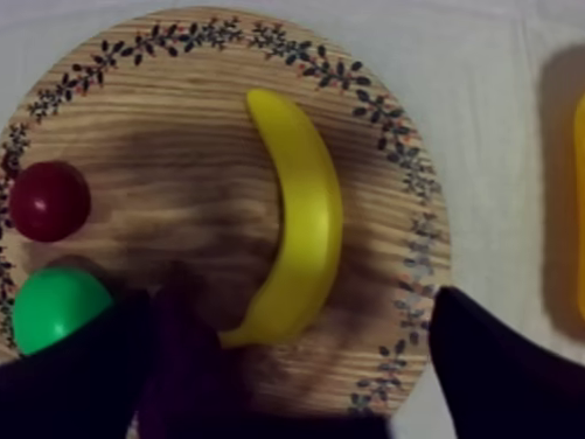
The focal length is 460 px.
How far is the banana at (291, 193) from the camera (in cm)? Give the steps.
True size ≈ 12.7 cm
Opposite edges: (274, 343), (301, 109)
Size in pixels = √((301 − 274)² + (343 − 109)²) = 236 px
Distance from the camera = focal length × true size ÷ size in pixels = 460 × 12.7 ÷ 236 = 24.8 cm
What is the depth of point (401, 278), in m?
0.255
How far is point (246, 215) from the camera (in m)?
0.257
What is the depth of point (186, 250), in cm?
25.5
